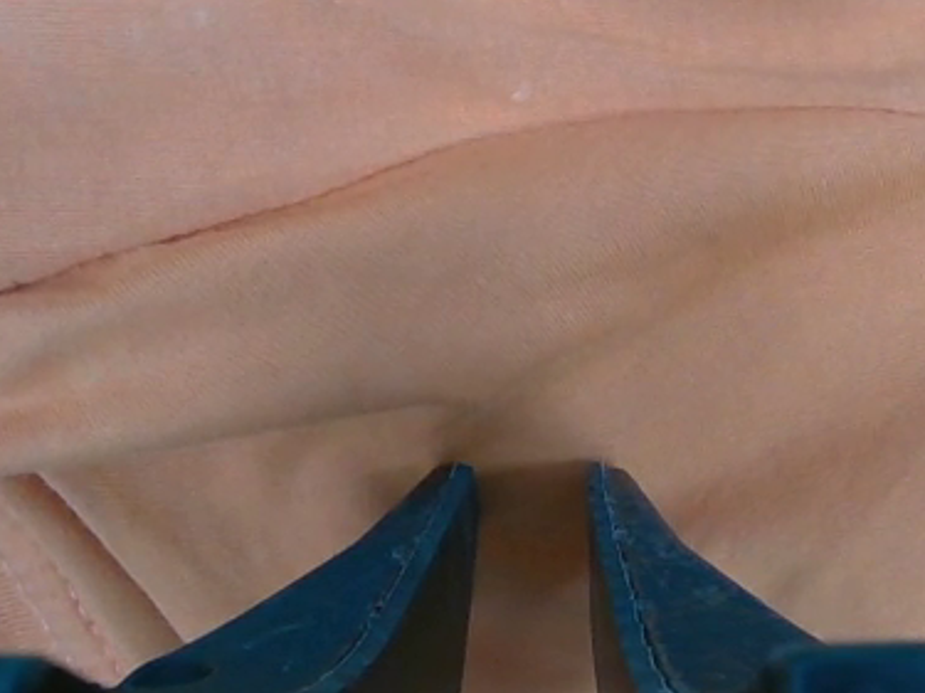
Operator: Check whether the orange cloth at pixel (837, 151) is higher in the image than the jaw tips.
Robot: yes
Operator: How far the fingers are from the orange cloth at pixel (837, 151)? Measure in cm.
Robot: 6.8 cm
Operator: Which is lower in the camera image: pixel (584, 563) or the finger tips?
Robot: pixel (584, 563)
